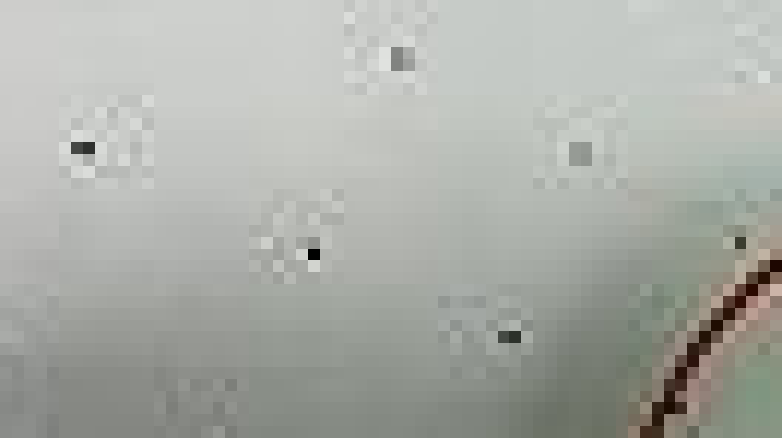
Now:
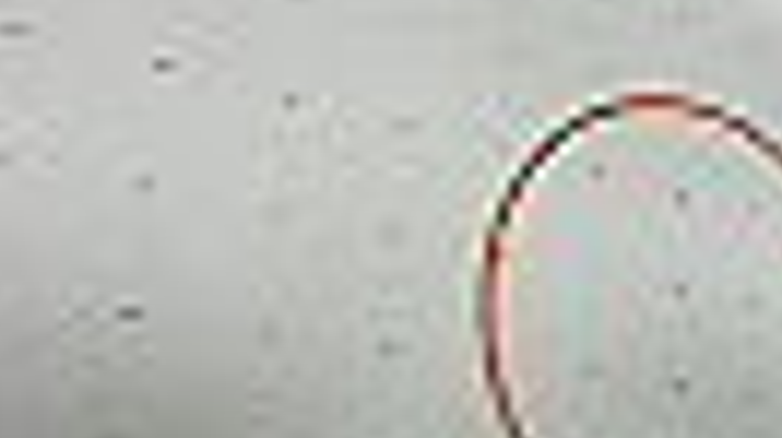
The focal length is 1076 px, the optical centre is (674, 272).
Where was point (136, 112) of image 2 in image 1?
[90, 40]
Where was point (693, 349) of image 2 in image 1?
out of view
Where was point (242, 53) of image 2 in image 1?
out of view
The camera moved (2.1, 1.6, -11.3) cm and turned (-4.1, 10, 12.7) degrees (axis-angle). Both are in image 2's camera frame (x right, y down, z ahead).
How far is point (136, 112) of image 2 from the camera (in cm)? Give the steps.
Same point in image 1: (90, 40)
Lens distortion: small
Corrected for the turn = (90, 40) rotated by (4.1, -10, -12.7) degrees = (-246, 101)
Disparity in x = -246 - 136 = -382 px
Pixels from centre = -246 - 674 = -920 px
Depth = (focal length * move right - pixels from centre * move ahead) / disparity = (1076 * 2.1 - (-920) * (-11.3)) / (-382) = (2259.6 - 10396) / (-382) = -8136.4 / (-382) = 21.3 cm
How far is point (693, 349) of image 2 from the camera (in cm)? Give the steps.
Same point in image 1: out of view, so can't triangulate
Depth by eye: about 28.1 cm
